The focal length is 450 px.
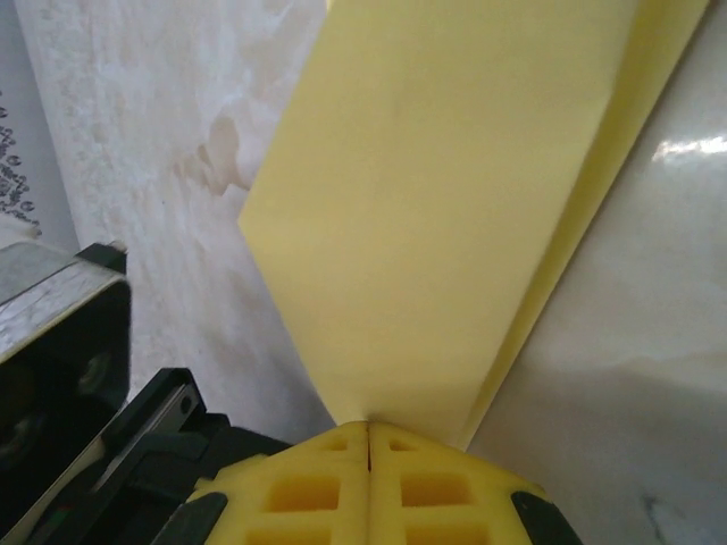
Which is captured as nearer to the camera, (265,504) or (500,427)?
(265,504)

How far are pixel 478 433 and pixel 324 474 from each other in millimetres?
38

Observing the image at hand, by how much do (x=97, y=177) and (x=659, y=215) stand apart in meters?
0.411

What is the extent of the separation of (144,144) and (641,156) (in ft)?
0.787

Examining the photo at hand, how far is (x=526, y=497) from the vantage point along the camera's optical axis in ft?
0.203

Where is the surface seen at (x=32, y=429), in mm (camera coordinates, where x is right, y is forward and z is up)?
(-61, 81, -28)

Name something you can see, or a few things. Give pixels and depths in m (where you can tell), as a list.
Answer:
- paper plane [454,204]
- worktop [148,137]: 0.226 m

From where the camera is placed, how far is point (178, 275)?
0.243 metres

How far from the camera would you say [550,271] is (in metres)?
0.070

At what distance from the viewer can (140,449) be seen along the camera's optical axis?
0.122 meters

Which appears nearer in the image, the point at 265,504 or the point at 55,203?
the point at 265,504

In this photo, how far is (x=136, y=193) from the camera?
274 millimetres

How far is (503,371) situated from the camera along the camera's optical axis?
8.0 centimetres

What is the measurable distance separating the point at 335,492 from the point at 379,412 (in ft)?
0.092

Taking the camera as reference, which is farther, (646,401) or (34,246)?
(34,246)

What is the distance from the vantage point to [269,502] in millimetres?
66

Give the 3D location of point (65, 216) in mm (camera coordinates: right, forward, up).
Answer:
(-407, 603, 83)

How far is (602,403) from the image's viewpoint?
70 millimetres
